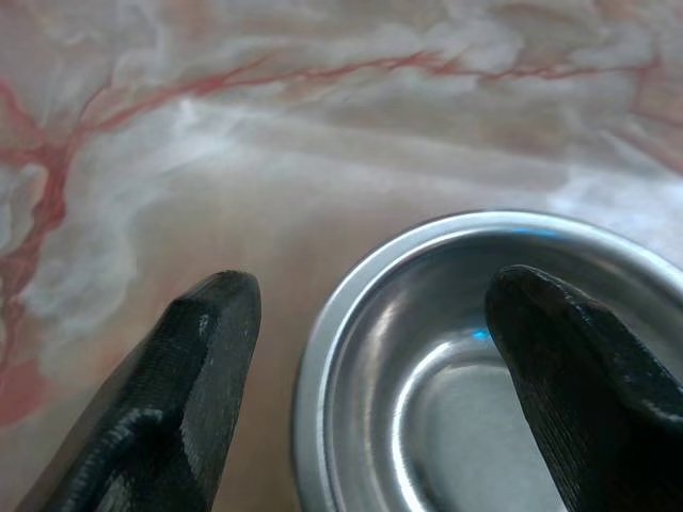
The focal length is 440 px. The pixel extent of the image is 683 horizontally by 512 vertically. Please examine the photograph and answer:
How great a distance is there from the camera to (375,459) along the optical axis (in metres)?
0.133

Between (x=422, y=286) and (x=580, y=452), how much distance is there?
2.71 inches

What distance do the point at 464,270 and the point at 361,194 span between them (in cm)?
7.3

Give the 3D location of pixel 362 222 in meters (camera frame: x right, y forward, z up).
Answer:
(0.008, 0.185, 0.014)

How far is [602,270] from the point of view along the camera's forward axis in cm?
12.8

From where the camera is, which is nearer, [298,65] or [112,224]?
[112,224]

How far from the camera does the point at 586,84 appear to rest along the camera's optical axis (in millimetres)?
241

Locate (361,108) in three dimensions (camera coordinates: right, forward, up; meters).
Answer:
(0.009, 0.222, 0.076)

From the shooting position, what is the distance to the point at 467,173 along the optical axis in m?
0.202

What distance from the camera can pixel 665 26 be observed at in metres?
0.276

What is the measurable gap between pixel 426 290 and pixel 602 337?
67 millimetres

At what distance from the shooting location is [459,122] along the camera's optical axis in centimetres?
22.0

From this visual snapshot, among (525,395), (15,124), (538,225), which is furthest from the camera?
(15,124)

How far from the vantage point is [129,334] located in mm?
155

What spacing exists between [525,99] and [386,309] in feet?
0.544

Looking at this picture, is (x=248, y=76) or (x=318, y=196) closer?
(x=318, y=196)

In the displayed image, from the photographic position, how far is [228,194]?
189 millimetres

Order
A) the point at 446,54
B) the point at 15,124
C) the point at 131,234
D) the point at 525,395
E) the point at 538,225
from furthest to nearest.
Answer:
the point at 446,54 → the point at 15,124 → the point at 131,234 → the point at 538,225 → the point at 525,395

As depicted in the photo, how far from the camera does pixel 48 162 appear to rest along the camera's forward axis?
0.196 m

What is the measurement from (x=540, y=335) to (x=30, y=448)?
0.154 m

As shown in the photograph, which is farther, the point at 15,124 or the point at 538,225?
the point at 15,124

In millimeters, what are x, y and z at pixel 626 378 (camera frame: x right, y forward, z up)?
(42, 63, -18)

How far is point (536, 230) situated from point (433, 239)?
3.2 cm
